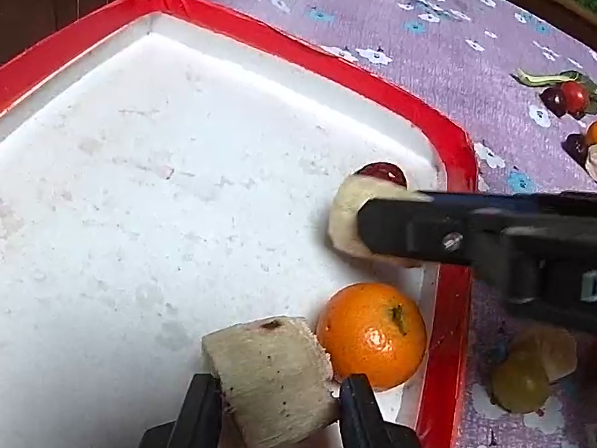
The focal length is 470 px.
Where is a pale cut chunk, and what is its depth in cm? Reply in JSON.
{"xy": [270, 364], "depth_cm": 10.9}
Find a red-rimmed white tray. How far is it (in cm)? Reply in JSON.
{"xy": [5, 302], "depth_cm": 13.4}
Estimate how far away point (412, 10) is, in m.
0.429
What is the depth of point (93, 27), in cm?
19.9
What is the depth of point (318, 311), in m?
0.166
